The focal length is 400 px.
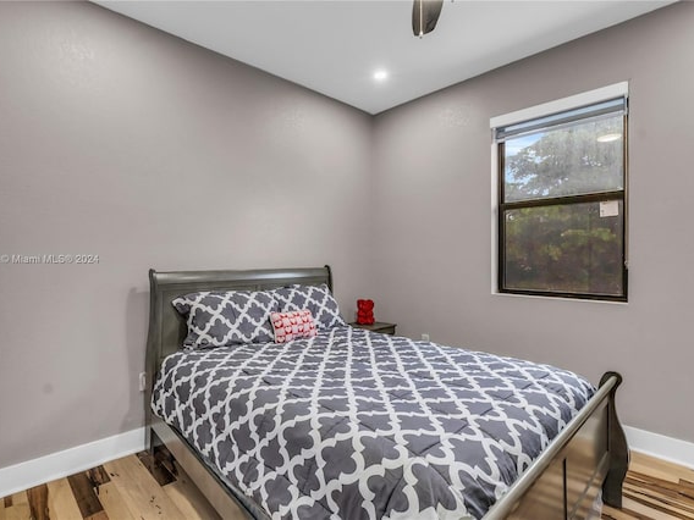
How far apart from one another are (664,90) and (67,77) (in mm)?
3496

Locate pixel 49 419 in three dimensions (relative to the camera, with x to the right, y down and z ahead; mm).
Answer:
(-1634, 875, 2142)

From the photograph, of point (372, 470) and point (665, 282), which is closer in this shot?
point (372, 470)

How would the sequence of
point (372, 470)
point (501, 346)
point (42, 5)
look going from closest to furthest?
1. point (372, 470)
2. point (42, 5)
3. point (501, 346)

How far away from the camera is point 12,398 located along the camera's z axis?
203 centimetres

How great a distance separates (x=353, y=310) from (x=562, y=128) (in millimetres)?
2273

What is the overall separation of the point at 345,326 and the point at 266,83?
203 cm

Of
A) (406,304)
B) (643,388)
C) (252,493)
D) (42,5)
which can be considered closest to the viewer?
(252,493)

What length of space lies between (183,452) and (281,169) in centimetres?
217

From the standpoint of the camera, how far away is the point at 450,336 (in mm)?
3460

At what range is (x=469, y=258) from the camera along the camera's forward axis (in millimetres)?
3332

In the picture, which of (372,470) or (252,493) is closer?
(372,470)

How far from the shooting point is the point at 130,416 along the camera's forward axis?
2441mm

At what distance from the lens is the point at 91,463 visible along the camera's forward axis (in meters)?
2.27

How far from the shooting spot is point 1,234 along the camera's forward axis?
199 centimetres

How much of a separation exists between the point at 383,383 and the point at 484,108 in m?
2.48

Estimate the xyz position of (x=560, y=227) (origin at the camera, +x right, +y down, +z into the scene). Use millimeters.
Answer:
(1547, -235, 2967)

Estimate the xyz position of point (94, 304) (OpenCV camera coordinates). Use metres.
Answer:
(-1.48, 0.26, 2.29)

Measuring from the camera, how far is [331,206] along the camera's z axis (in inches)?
146

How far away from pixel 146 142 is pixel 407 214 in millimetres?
2262

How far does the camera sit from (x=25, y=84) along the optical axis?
207 centimetres

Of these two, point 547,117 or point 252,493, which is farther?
point 547,117

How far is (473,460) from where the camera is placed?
1172mm
